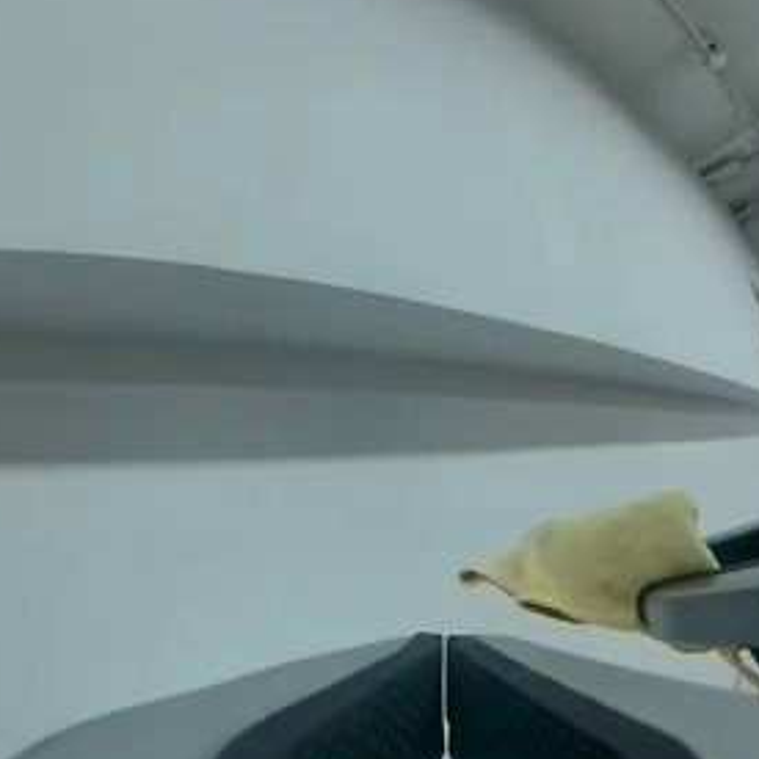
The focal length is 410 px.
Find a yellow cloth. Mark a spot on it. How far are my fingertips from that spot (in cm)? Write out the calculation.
Where the fingertips would meet: at (470, 623), depth ≈ 11.0 cm
Yellow cloth: at (586, 567), depth ≈ 19.6 cm
Forward = object depth - fingertip depth = 19.6 - 11.0 = 8.6 cm
Right of the fingertips ≈ 6.4 cm
Down from the fingertips ≈ 1.4 cm
Total distance = √(forward² + right² + down²) = √(8.6² + 6.4² + 1.4²) = 10.8 cm
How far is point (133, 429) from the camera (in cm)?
41.2
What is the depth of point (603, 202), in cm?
98.0
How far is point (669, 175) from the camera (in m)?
1.695
